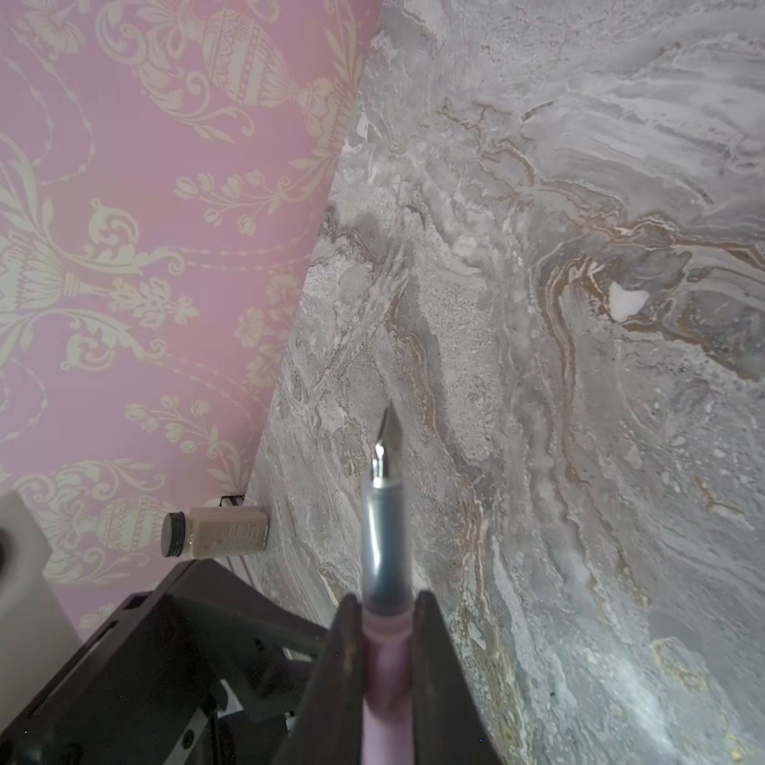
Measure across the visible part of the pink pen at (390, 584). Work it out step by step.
True size ≈ 1.0 cm
Edge pixels: (361, 584), (412, 584)
Size in the image = 412 - 361 = 51 px
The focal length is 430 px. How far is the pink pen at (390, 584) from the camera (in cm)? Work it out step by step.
Depth = focal length * true size / size in the image = 430 * 1.0 / 51 = 8.4 cm
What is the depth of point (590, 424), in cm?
23.4
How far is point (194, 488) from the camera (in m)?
0.62
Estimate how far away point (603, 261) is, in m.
0.24
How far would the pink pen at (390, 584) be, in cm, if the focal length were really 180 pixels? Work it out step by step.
Depth = focal length * true size / size in the image = 180 * 1.0 / 51 = 3.5 cm
